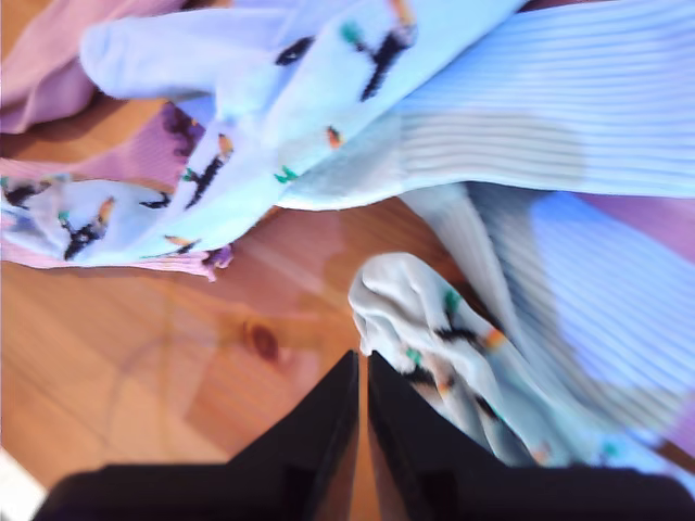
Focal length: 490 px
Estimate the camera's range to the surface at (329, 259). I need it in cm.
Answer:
~20.6 centimetres
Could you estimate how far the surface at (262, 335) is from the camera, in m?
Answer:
~0.217 metres
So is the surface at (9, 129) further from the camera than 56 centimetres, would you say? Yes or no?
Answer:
no
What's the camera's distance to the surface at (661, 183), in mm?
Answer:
~143 millimetres
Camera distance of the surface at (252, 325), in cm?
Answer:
~21.9 centimetres
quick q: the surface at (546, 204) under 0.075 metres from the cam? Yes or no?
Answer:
no
